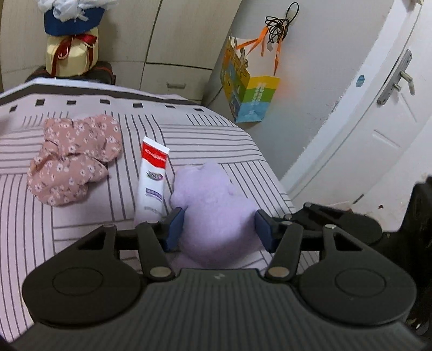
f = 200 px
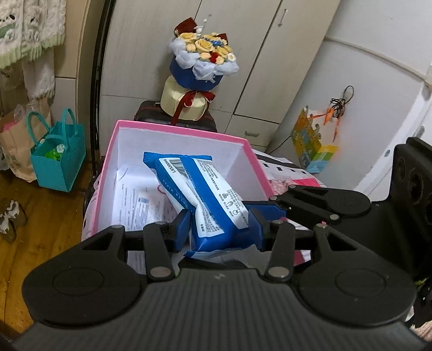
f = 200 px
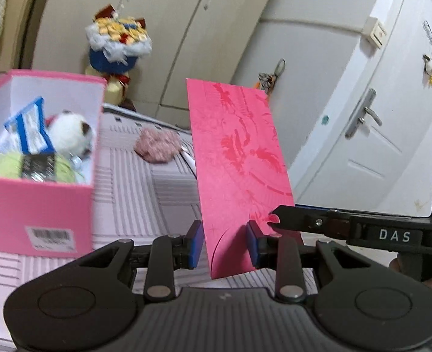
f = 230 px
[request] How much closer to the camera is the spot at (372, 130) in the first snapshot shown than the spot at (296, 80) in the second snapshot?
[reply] 0.481m
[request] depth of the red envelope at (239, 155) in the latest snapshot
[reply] about 0.188m
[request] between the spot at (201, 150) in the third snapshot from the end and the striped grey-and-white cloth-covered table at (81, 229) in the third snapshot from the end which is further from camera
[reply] the spot at (201, 150) in the third snapshot from the end
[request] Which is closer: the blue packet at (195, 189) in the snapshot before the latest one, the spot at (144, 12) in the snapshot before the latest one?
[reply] the blue packet at (195, 189) in the snapshot before the latest one
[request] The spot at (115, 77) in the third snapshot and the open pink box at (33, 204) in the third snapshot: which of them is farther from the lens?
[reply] the spot at (115, 77) in the third snapshot
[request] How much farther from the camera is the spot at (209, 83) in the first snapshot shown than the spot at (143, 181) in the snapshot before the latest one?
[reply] 0.676m
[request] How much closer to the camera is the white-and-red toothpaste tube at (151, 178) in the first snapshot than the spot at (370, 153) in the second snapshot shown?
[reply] 0.471m
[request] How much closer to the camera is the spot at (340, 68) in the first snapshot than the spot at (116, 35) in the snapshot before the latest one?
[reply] 0.241m
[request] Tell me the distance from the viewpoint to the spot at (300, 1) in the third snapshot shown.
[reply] about 0.783m
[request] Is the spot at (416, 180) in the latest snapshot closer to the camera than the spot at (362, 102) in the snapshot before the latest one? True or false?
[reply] false
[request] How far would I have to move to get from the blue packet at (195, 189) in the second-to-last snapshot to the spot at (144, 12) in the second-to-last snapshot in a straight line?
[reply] about 0.838m
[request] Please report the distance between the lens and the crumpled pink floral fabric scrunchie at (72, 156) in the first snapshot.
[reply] about 0.123m
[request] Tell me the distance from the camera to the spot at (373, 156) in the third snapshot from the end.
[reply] about 0.720m
